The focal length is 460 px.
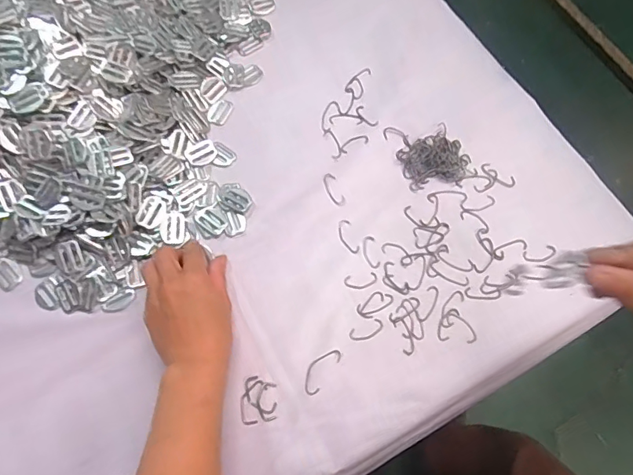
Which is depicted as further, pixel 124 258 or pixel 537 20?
pixel 537 20

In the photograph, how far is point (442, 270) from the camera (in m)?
0.448

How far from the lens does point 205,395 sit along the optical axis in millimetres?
360

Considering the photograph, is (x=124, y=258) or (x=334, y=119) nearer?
(x=124, y=258)

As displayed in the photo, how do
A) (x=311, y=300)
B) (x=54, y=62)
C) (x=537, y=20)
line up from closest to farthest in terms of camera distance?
1. (x=311, y=300)
2. (x=54, y=62)
3. (x=537, y=20)

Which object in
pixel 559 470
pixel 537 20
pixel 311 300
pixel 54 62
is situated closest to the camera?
pixel 311 300

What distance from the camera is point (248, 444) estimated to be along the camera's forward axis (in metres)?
0.405

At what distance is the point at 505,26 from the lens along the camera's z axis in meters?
1.710

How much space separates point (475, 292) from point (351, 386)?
148 millimetres

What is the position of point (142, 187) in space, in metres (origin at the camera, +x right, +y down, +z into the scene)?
(-0.179, -0.051, 0.487)

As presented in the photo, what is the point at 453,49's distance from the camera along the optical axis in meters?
0.538

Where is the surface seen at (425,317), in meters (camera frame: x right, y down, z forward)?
(0.104, 0.076, 0.431)

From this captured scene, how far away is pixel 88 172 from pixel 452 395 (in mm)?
412

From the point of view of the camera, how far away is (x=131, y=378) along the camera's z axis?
0.436 m

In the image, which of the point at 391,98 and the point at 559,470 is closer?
the point at 391,98

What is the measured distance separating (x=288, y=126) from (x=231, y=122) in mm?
65

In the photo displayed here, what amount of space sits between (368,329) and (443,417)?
10.3 cm

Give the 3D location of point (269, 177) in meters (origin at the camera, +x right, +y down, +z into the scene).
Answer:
(-0.050, -0.065, 0.502)

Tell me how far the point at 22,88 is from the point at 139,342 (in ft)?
0.949

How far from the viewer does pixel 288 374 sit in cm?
42.2

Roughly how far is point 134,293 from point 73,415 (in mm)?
118

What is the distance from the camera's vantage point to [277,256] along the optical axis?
46.9cm

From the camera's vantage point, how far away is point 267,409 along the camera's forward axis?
0.412 meters
